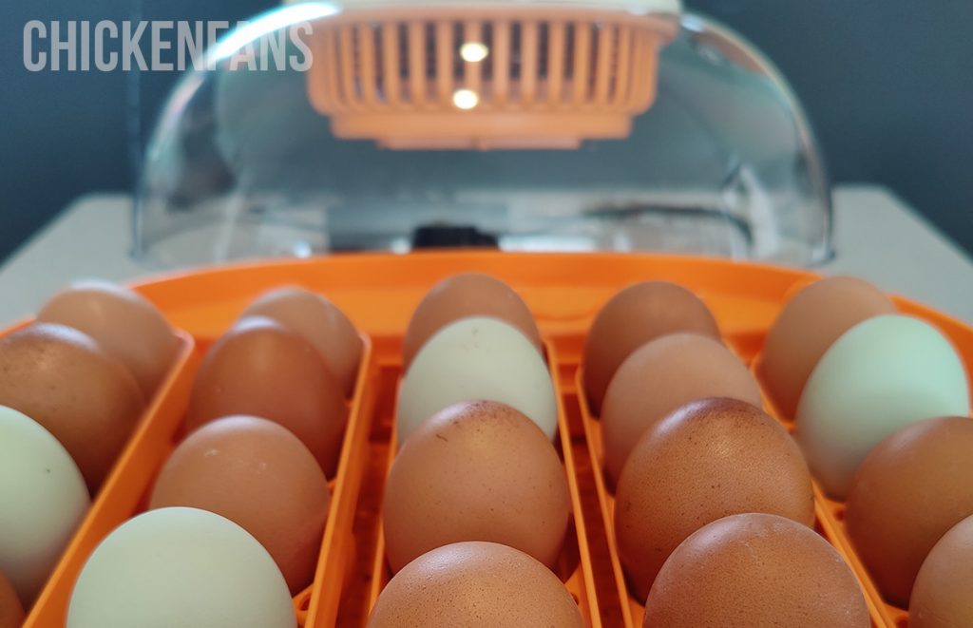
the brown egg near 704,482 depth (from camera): 29.1 centimeters.
